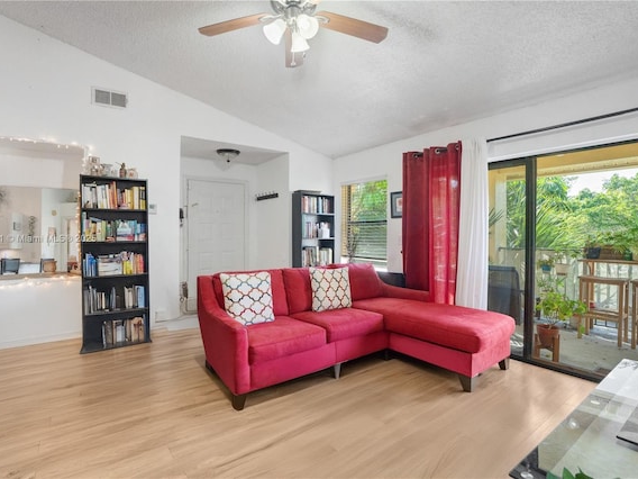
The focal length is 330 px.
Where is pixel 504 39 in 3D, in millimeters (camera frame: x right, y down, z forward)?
(1319, -1417, 2409)

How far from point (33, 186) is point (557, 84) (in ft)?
16.7

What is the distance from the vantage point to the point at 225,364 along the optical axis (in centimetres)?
237

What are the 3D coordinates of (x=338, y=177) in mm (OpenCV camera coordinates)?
(303, -974, 5242)

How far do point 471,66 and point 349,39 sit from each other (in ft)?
3.30

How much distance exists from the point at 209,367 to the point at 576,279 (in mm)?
3347

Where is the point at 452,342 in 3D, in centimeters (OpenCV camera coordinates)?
(101, 78, 257)

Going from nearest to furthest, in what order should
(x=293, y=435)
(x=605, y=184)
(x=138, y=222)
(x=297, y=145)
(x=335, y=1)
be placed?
(x=293, y=435)
(x=335, y=1)
(x=605, y=184)
(x=138, y=222)
(x=297, y=145)

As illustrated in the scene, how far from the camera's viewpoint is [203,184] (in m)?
5.25

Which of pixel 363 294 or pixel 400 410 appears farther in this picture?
pixel 363 294

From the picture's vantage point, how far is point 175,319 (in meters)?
4.19

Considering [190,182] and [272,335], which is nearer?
[272,335]

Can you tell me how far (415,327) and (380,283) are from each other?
3.49 feet

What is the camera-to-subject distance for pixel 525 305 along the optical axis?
3245 millimetres

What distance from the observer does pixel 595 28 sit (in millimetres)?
2186

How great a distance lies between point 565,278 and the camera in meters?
3.09

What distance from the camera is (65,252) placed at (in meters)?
3.64

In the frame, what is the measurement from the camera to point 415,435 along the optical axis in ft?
6.52

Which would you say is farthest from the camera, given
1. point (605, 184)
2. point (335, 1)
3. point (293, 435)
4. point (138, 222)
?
point (138, 222)

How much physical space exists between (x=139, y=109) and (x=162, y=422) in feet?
11.2

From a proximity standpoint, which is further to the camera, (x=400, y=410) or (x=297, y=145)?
(x=297, y=145)

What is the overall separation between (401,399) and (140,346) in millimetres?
2698

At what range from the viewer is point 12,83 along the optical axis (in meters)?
3.28
